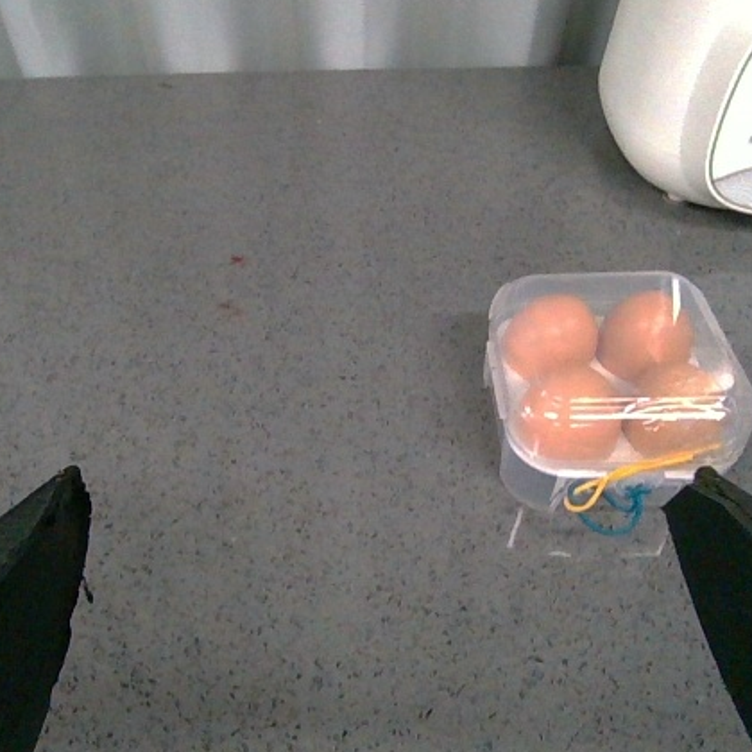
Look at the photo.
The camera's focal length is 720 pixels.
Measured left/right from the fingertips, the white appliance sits 228 mm to the right.
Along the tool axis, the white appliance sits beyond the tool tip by 333 mm.
